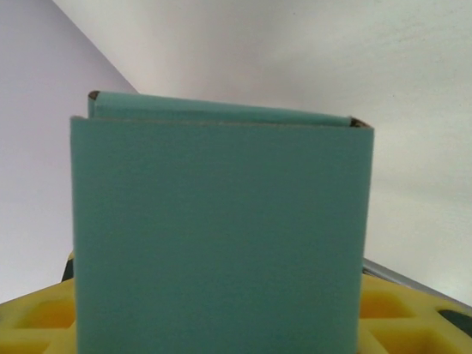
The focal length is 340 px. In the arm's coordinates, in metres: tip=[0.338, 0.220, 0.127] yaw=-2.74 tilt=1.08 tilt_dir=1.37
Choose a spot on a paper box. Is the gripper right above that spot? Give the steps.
Paper box: at (217, 225)
Where the gripper would land: (444, 42)
Gap right in the image: about -0.007 m
Gap up in the image: about 0.048 m, after correcting for the viewing angle (in raw pixels, the point is below the landing spot)
Image right, in the arm's axes = (cos(yaw), sin(yaw)) = (cos(-2.74), sin(-2.74)) = (-0.920, -0.391)
Image up, in the arm's axes = (-sin(yaw), cos(yaw)) = (0.391, -0.920)
Move = gap right * image right + gap up * image up = -0.007 * (-0.920, -0.391) + 0.048 * (0.391, -0.920) = (0.025, -0.041) m
New position = tip + move = (0.338, 0.220) + (0.025, -0.041) = (0.363, 0.179) m
Distance to move = sqrt(0.025^2 + (-0.041)^2) = 0.048 m
Lined up (within 0.02 m)? 0.048 >= 0.02, so no
